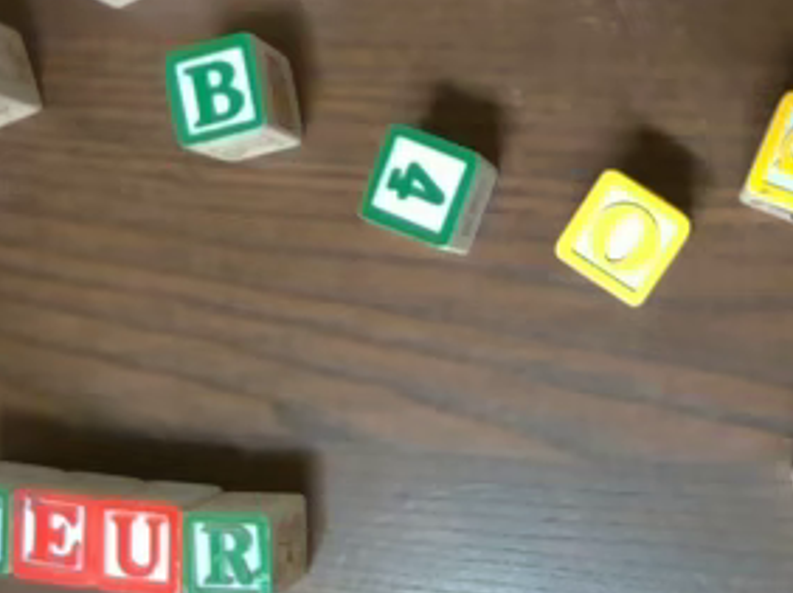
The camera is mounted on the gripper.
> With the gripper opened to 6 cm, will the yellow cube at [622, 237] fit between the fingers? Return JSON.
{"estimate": true}
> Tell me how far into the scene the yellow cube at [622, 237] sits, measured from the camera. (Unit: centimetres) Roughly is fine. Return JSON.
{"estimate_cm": 26}
